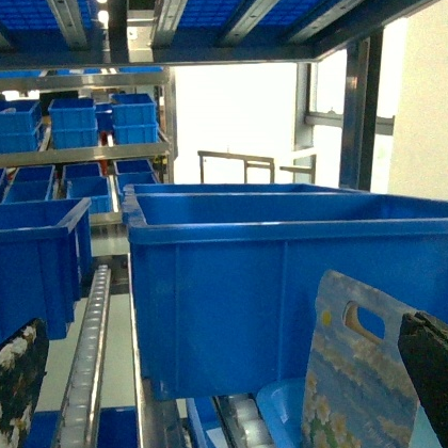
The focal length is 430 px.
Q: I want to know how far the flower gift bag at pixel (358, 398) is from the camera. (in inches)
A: 11.5
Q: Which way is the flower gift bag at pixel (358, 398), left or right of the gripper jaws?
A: right
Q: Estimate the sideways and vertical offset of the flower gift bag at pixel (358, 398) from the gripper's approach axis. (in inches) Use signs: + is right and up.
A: 4.2, -6.8
